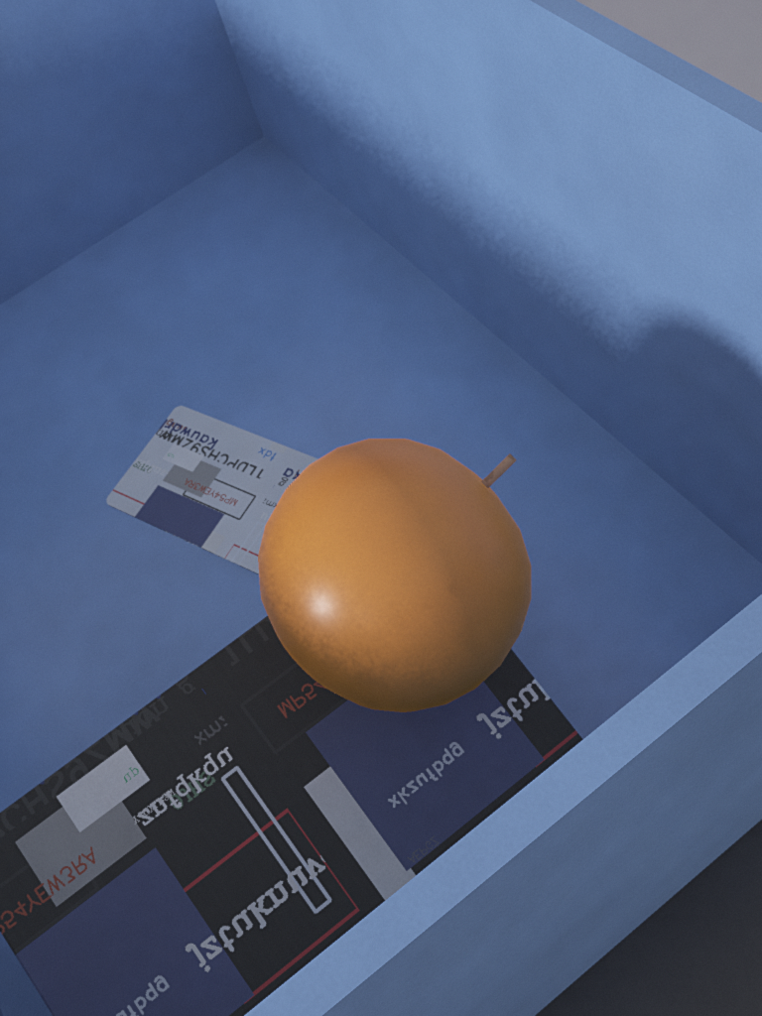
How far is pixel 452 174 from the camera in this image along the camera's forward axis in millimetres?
365

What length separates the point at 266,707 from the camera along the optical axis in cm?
29.4

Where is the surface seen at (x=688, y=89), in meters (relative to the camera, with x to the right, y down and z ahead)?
(0.071, -0.096, 0.235)

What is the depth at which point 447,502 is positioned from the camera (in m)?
0.24

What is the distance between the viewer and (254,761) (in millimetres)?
290

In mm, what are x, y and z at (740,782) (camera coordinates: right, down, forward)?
(84, 64, 239)

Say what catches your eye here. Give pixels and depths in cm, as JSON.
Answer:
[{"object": "card", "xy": [208, 484], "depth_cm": 41.4}]

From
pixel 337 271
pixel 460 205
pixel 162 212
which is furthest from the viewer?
pixel 162 212

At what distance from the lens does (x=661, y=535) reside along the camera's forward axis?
36.3cm

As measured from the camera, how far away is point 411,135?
37.5cm

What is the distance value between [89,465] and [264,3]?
0.20 m

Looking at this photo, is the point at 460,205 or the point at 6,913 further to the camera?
the point at 460,205

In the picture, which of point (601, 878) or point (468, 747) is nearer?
point (601, 878)

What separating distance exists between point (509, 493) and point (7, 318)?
26.6 cm

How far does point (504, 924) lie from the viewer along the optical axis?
184mm

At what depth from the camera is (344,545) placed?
0.23 metres

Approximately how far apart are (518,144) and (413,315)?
133 millimetres

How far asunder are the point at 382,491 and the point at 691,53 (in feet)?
4.82
